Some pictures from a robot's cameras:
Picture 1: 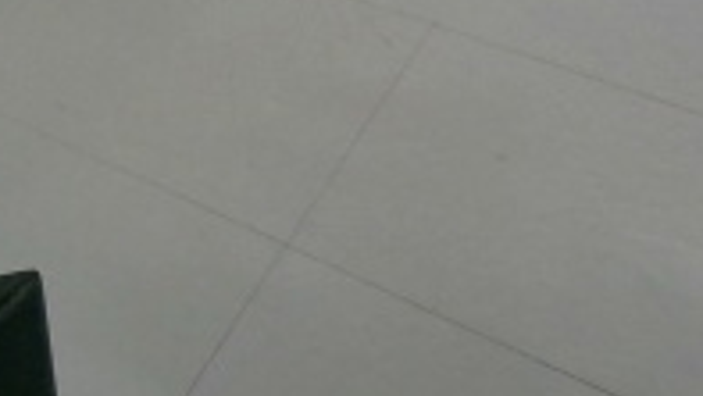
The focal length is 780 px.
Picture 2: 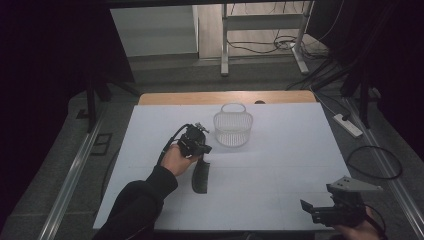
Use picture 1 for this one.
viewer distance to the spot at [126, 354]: 8.2 inches
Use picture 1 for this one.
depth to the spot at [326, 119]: 9.6 inches
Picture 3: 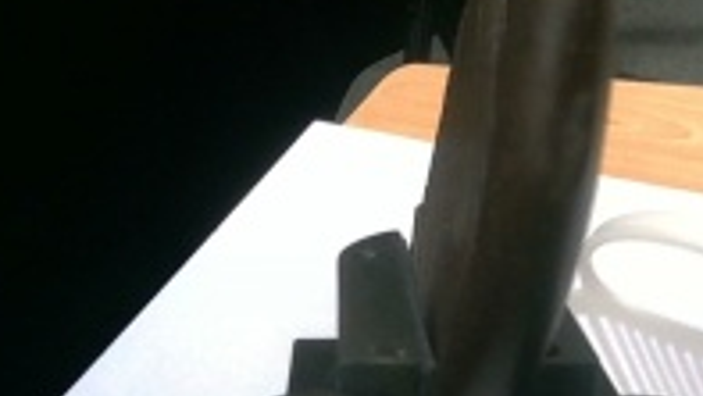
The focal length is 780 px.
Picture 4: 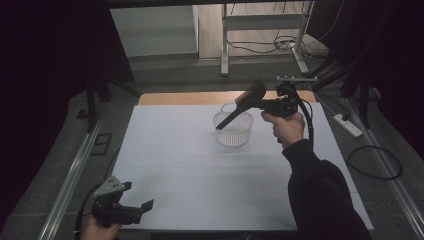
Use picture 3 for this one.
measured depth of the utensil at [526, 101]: 2.3 inches
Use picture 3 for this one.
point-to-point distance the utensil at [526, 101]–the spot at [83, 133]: 45.9 inches
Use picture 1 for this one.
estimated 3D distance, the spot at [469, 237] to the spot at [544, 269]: 0.9 inches
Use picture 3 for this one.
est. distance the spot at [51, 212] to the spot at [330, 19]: 23.5 inches
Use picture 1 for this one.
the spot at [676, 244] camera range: 8.2 inches
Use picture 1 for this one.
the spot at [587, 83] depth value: 9.5 inches
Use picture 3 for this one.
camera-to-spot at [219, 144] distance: 51.3 inches
